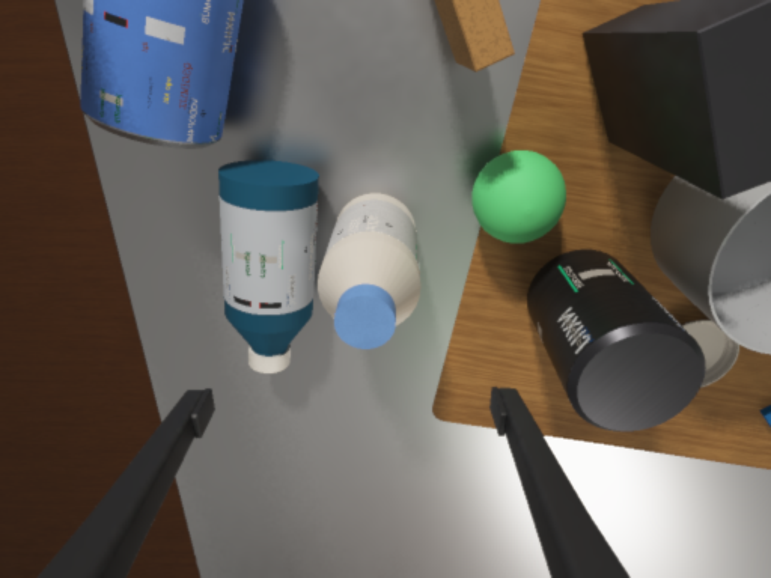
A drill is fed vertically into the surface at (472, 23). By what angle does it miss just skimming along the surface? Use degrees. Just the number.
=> 89
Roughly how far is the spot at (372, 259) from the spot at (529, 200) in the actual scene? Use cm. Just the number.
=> 9.9
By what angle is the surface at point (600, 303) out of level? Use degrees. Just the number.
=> 90
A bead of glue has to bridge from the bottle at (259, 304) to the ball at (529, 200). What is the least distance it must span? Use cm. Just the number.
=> 9.6
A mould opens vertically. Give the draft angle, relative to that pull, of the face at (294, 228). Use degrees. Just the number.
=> 48
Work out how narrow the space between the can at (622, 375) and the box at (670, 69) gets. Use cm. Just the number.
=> 7.3
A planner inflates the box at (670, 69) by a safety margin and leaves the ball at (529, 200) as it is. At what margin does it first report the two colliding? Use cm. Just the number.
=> 3.9
